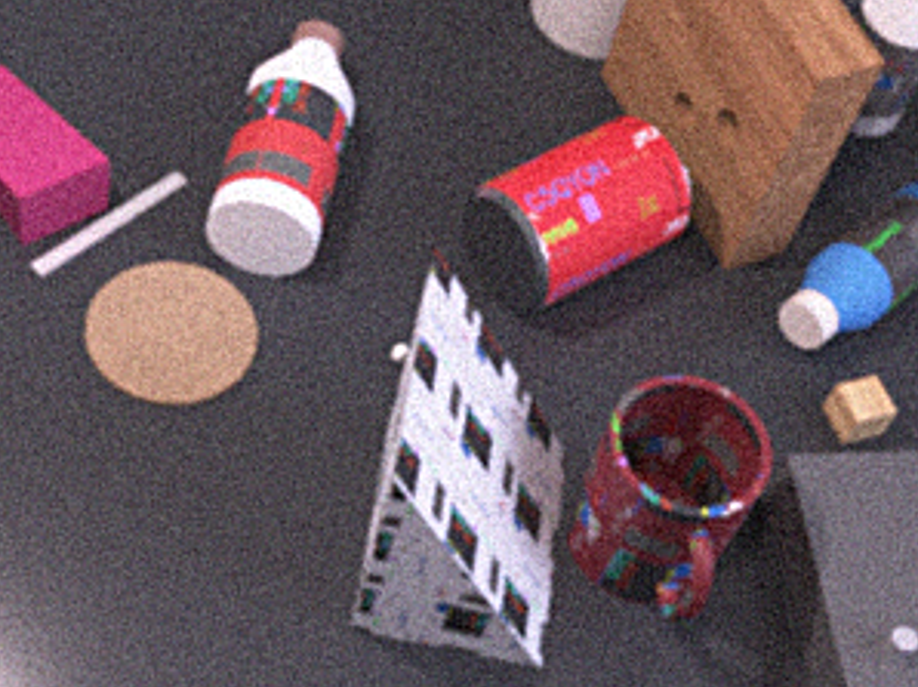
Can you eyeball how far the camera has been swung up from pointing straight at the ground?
37°.
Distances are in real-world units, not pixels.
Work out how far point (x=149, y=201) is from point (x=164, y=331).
9.0 centimetres.
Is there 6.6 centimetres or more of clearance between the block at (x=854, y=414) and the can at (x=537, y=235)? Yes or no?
Yes.
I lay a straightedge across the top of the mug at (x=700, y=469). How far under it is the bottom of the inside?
8.5 centimetres.
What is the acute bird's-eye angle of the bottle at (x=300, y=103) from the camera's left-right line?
81°.
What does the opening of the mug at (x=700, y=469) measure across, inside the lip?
7.1 centimetres.
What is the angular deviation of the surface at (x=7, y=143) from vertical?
72°.
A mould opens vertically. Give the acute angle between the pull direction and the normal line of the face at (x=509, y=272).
90°.
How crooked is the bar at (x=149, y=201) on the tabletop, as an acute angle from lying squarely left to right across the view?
46°.
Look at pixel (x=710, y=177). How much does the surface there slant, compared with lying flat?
90°.
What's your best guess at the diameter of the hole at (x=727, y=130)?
2.4 centimetres.
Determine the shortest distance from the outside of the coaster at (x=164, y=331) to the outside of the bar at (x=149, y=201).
2.7 centimetres.
